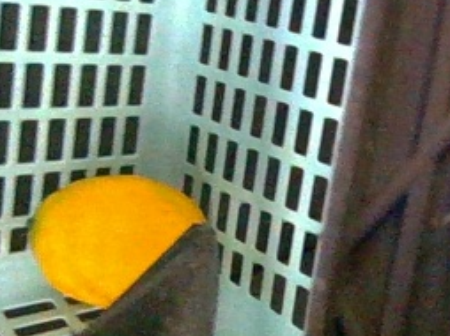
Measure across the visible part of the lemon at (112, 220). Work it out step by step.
Real size ≈ 6.4 cm
Edge pixels: (48, 278), (155, 183)
Size in the image = √((155 - 48)² + (278 - 183)²) = 143 px
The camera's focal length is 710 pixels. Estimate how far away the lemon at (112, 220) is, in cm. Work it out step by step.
Distance from the camera = focal length × real size / size in the image = 710 × 6.4 / 143 = 31.8 cm
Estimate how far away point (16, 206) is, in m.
0.332
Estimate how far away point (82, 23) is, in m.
0.336
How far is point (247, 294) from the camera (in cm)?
35.3
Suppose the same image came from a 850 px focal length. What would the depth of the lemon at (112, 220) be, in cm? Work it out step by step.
Distance from the camera = focal length × real size / size in the image = 850 × 6.4 / 143 = 38.0 cm
